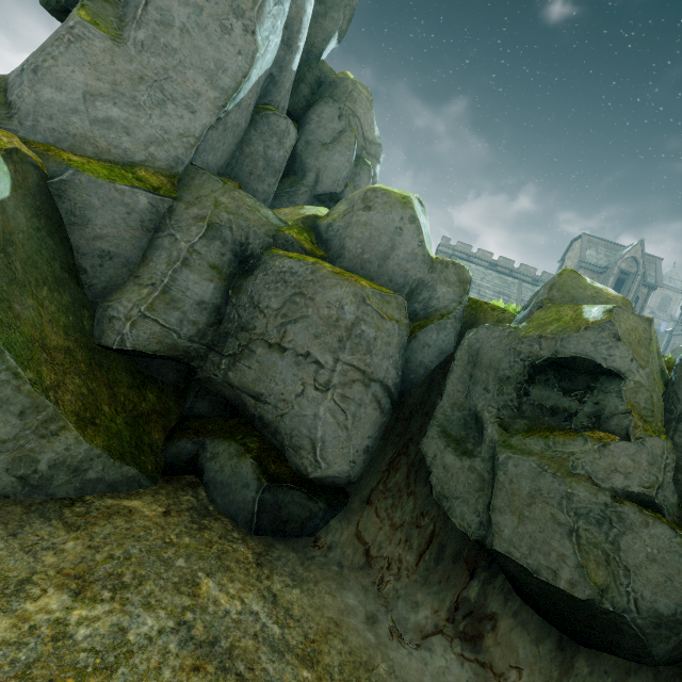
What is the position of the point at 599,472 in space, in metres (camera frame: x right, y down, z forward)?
(3.61, 1.84, 4.77)

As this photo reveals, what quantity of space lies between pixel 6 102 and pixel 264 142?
6.63m

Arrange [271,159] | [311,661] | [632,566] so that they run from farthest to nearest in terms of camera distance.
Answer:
1. [271,159]
2. [311,661]
3. [632,566]

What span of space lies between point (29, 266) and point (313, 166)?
11015 millimetres

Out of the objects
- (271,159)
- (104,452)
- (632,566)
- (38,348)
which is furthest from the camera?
(271,159)

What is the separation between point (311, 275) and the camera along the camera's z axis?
7.76 metres

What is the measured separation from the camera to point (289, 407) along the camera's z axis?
24.9 feet

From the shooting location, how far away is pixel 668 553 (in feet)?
14.0

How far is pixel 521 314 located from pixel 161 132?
976 cm

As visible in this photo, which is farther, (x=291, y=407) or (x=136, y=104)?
(x=136, y=104)

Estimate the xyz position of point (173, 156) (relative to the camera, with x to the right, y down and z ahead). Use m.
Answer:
(-4.29, -4.72, 8.71)

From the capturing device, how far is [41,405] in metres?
5.70

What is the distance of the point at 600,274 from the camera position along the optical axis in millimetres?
43250

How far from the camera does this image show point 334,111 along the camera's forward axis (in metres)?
14.8

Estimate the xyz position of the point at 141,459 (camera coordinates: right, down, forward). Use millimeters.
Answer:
(-4221, 2510, 7203)

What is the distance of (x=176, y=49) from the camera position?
8.43 m

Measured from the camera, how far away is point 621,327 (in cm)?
543

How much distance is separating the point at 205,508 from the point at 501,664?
19.6 feet

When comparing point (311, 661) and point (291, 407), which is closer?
point (311, 661)

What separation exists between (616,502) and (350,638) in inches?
180

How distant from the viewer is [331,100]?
14891 mm

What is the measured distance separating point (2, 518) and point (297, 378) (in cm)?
513

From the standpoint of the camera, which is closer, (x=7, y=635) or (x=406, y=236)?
(x=7, y=635)
